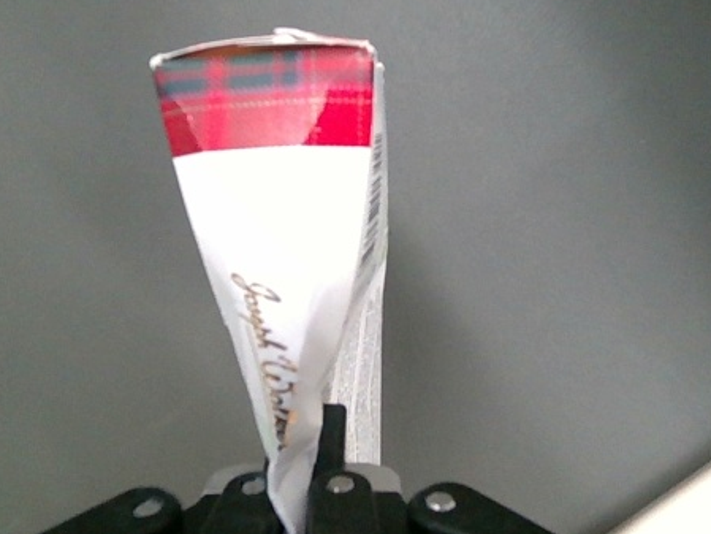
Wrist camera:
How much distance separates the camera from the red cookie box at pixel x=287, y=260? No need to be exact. ~12cm.
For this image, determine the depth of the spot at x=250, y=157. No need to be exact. ~12cm.
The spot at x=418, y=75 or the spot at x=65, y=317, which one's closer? The spot at x=418, y=75.
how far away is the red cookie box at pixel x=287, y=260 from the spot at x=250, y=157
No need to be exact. ~2cm.
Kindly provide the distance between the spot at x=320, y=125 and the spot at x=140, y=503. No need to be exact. ~8cm.
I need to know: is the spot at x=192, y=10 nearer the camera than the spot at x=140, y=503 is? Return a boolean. False
